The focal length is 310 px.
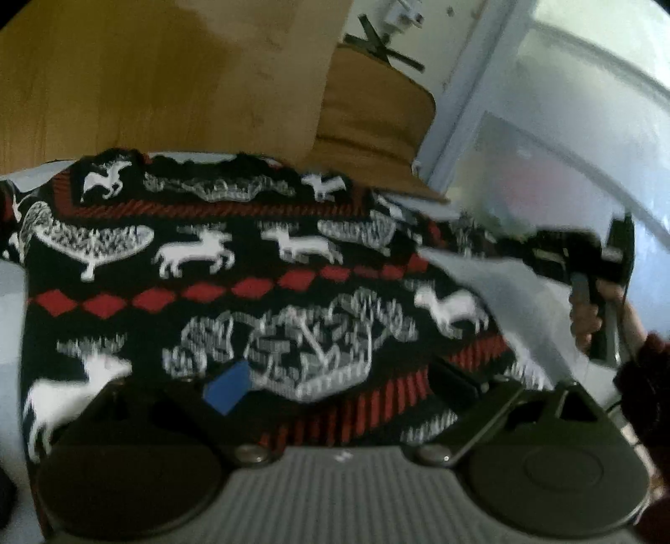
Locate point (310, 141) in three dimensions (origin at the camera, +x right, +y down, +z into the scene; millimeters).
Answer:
(-63, -247, 495)

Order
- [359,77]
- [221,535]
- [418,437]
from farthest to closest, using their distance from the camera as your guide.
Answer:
1. [359,77]
2. [418,437]
3. [221,535]

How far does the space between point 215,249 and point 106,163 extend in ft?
0.59

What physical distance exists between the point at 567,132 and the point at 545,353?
0.50 meters

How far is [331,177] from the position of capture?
40.0cm

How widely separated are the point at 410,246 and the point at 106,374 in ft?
0.98

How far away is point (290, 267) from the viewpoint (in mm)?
237

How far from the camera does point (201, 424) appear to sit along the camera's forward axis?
0.219ft

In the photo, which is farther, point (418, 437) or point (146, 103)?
point (146, 103)

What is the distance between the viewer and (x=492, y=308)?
32.6 centimetres

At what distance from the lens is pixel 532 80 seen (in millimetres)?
496

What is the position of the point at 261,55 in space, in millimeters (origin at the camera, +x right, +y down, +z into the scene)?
(-130, -349, 364)

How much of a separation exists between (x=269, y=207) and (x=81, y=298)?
0.21m

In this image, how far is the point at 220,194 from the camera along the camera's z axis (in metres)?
0.29

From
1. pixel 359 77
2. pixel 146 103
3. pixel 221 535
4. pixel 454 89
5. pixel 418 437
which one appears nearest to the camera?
pixel 221 535

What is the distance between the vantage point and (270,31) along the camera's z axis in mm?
342

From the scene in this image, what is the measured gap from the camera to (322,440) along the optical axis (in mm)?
140

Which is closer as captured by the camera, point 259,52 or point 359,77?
point 259,52

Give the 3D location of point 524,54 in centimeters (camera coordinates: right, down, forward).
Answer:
(41.3, -53.7, 48.1)

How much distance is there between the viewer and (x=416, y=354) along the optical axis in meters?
0.21

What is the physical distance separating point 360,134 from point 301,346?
521 millimetres

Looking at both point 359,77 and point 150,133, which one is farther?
point 359,77

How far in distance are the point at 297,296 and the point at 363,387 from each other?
0.256 ft
